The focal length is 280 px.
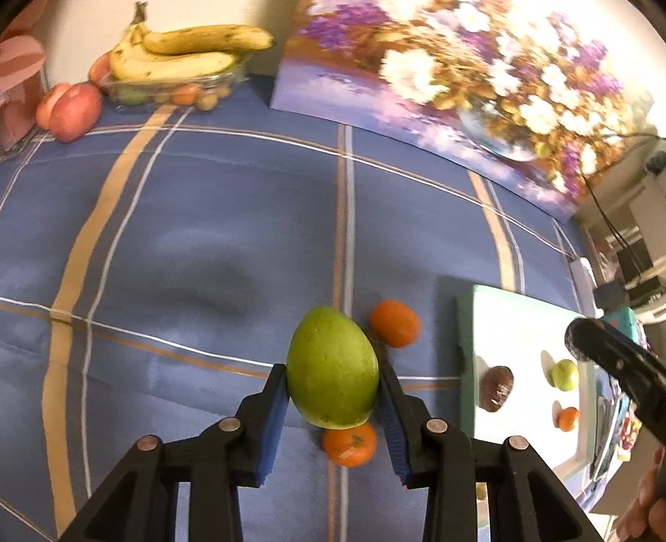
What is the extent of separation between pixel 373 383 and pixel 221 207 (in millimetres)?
186

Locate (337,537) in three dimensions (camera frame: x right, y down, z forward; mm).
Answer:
(4, 190, 134)

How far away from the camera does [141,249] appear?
0.594ft

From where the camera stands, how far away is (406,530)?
14.6 cm

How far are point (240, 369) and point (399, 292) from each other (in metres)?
0.141

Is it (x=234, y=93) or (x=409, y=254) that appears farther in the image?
(x=234, y=93)

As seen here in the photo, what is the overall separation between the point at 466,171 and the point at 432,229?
0.162 metres

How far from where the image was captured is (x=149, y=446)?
53 millimetres

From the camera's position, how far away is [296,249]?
0.724 ft

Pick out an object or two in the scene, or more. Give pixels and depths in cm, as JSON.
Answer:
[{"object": "orange", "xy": [350, 442], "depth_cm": 14.8}, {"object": "green mango", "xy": [332, 365], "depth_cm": 9.2}]

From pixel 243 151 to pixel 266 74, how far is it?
19.0 centimetres

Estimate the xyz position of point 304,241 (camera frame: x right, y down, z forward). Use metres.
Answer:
(-0.023, -0.024, 0.226)

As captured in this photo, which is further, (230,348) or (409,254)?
(409,254)

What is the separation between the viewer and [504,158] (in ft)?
1.115

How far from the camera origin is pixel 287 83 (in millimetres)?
269

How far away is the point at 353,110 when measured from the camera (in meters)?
0.301

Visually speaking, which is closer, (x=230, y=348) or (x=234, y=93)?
(x=230, y=348)

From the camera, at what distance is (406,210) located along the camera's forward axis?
275mm
